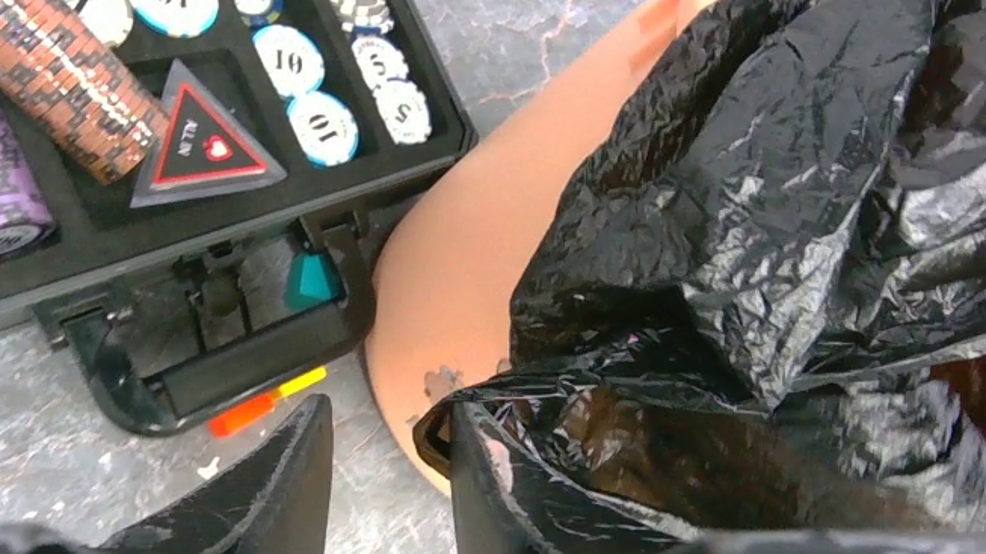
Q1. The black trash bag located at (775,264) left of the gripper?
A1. No.

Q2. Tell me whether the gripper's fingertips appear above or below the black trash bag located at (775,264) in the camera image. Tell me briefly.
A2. In the camera image, the gripper's fingertips are below the black trash bag located at (775,264).

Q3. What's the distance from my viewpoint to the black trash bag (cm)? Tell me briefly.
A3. It's roughly 11.6 cm from the lens.

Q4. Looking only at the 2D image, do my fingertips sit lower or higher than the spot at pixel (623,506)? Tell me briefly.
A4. The fingertips are higher in the 2D image.

